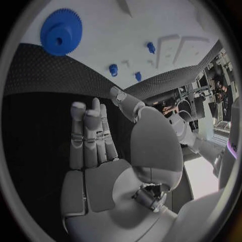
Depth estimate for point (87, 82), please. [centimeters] about 19cm
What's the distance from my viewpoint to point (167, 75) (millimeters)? about 249mm
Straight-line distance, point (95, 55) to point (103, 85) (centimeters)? about 13cm
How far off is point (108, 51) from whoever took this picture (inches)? about 4in
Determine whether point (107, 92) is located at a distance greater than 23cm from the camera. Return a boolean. true
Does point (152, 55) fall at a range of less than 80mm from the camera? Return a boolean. false
